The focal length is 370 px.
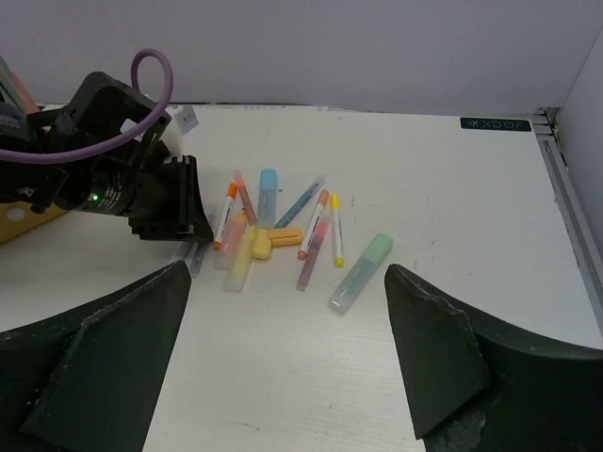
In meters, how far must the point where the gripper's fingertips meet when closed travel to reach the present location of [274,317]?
0.292

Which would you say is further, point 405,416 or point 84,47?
point 84,47

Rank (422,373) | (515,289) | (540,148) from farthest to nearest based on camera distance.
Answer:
(540,148) > (515,289) > (422,373)

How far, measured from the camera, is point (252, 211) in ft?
1.739

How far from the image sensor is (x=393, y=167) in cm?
57.2

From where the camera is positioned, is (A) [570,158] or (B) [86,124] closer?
(B) [86,124]

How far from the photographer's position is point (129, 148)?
1.097ft

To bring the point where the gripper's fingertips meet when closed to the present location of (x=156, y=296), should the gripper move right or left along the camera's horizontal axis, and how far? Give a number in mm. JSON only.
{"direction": "left", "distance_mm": 41}

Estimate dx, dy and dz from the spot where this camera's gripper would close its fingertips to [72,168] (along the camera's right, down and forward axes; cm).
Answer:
(-18.6, -7.0, 15.7)

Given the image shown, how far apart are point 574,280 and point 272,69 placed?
58.4cm

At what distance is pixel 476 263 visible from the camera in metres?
0.449

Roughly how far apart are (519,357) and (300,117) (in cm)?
66.8

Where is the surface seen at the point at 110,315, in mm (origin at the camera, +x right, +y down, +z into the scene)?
(-48, 21, 91)

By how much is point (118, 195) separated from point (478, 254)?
0.411 metres

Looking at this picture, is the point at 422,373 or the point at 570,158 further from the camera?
the point at 570,158

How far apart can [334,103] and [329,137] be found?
0.408ft

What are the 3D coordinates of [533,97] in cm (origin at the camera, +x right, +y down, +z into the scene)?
(40.1, -23.2, 63.1)

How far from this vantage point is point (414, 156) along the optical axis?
582 millimetres

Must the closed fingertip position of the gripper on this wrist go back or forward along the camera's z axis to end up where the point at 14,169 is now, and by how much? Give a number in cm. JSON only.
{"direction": "forward", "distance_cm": 11.6}

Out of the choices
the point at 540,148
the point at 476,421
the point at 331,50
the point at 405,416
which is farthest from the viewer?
the point at 331,50

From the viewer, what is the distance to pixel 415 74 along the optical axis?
0.645 meters

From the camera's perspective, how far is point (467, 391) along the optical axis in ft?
0.255

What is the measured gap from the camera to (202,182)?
59.3 centimetres

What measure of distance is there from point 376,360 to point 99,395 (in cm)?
33.8

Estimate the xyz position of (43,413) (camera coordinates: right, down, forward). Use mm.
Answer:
(-48, 34, 68)

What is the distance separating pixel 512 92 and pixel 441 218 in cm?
31.4

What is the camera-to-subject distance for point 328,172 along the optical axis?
57.8cm
